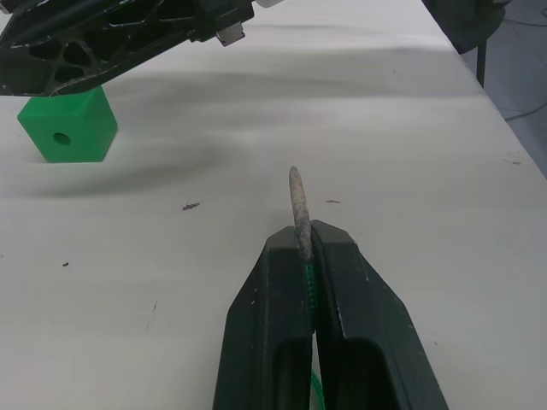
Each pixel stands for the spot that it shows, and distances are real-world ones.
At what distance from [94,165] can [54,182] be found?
0.019m

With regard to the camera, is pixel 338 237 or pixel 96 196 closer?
pixel 338 237

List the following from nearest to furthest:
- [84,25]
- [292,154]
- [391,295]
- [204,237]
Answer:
1. [391,295]
2. [84,25]
3. [204,237]
4. [292,154]

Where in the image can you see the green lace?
(299, 207)

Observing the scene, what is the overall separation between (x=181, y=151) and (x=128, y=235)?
5.3cm

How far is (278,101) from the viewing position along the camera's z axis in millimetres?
198

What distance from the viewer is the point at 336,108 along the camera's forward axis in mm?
194

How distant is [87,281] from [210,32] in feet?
0.320

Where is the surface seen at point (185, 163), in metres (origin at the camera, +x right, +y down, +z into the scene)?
(-0.043, -0.020, 0.164)

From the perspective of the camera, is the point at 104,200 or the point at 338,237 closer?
the point at 338,237

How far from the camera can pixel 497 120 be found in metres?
0.191

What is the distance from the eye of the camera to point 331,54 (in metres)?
0.240

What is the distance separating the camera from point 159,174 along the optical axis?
0.159m

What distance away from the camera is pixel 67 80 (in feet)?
0.367

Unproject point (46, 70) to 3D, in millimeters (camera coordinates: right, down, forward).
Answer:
(-71, -42, 104)

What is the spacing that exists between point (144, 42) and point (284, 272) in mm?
84

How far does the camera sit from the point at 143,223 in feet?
0.458

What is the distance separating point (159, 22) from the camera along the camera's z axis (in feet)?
0.330
